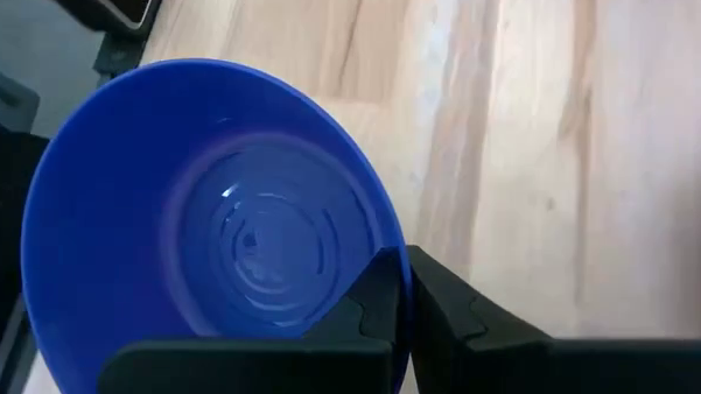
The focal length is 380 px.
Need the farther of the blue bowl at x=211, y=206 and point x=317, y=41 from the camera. point x=317, y=41
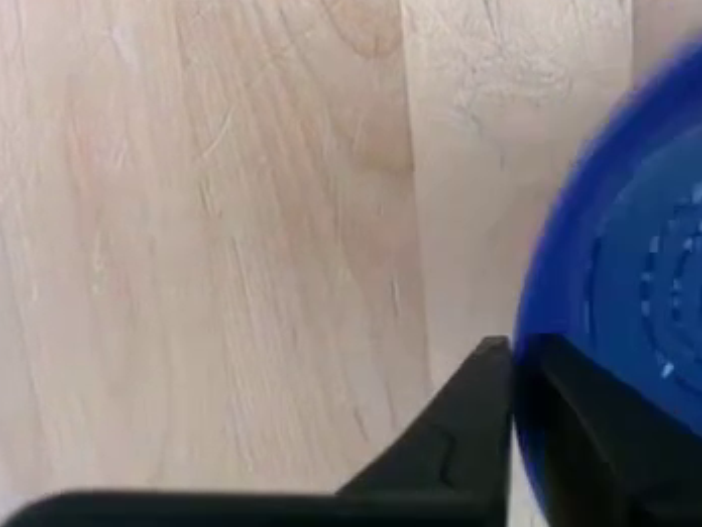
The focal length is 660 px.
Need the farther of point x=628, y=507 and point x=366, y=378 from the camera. point x=366, y=378
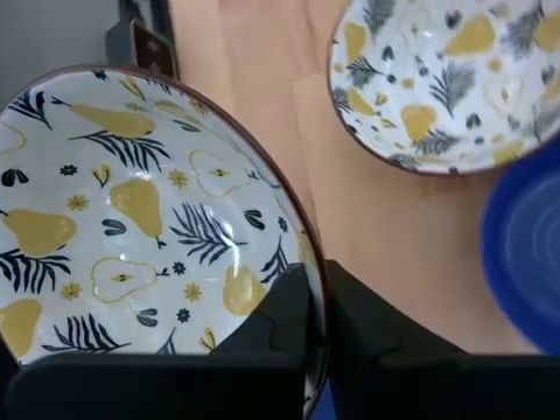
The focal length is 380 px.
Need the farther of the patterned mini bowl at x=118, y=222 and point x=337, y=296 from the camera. the patterned mini bowl at x=118, y=222
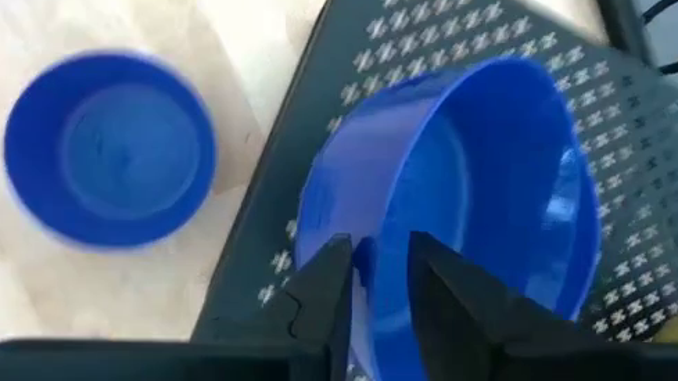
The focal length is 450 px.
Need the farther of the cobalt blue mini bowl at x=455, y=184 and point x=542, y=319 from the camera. the cobalt blue mini bowl at x=455, y=184
